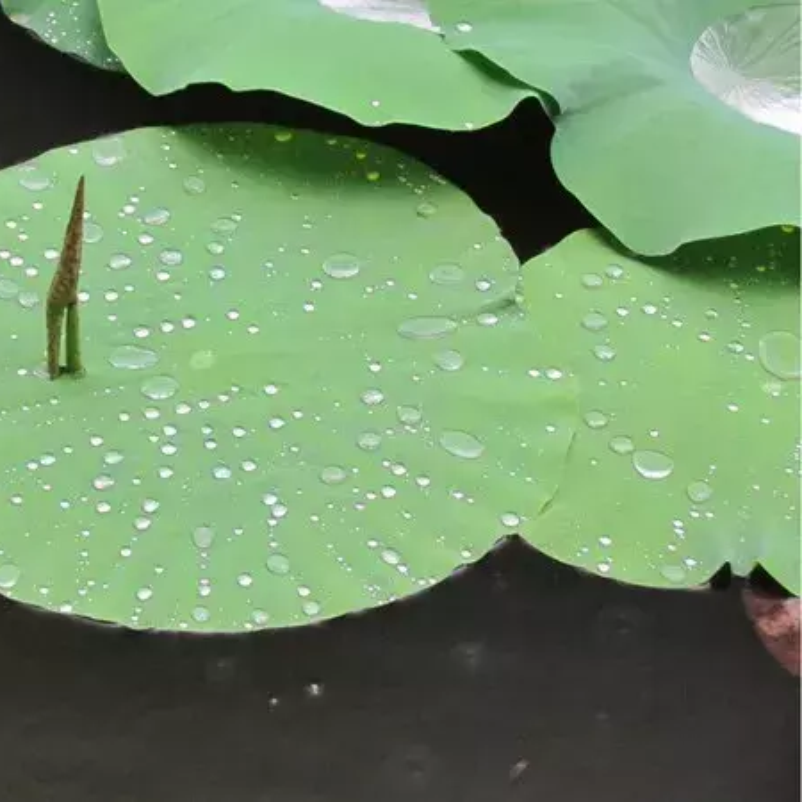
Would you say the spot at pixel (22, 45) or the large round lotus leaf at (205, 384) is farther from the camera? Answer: The spot at pixel (22, 45).
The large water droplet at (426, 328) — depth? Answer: About 34.7 in.
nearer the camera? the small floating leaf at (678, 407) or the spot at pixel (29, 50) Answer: The small floating leaf at (678, 407).
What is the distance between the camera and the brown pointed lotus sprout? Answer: About 31.4 in.
